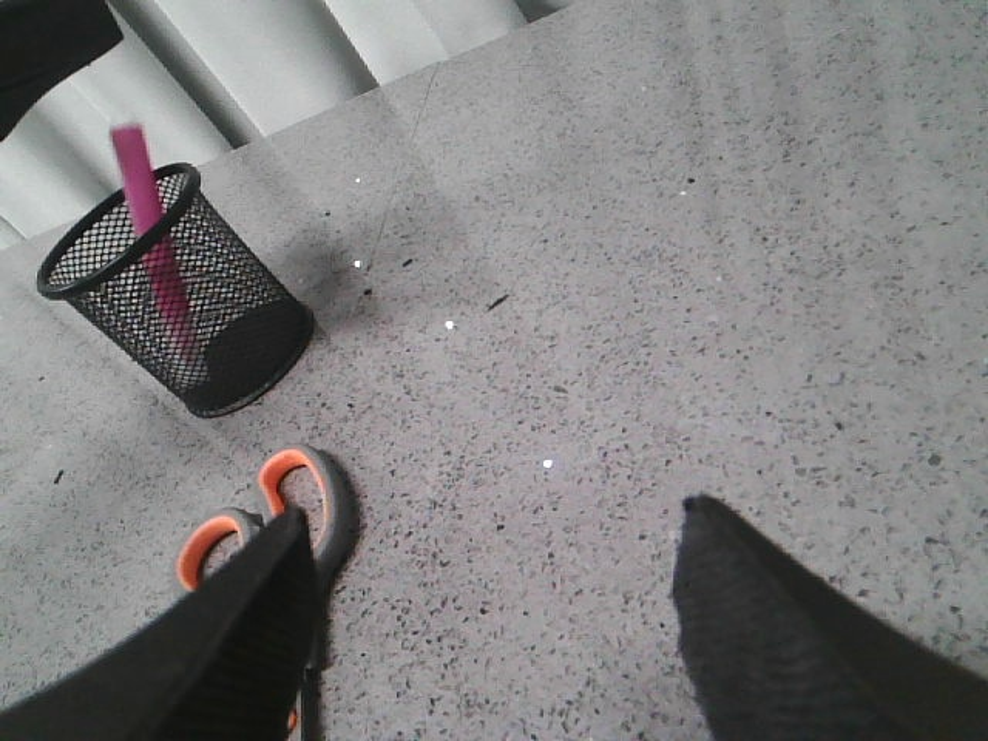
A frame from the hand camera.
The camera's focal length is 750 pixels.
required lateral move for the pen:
left
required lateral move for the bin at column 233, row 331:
left
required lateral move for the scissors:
left
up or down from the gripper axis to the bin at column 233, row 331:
down
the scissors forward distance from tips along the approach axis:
171 mm
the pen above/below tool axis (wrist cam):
11 mm up
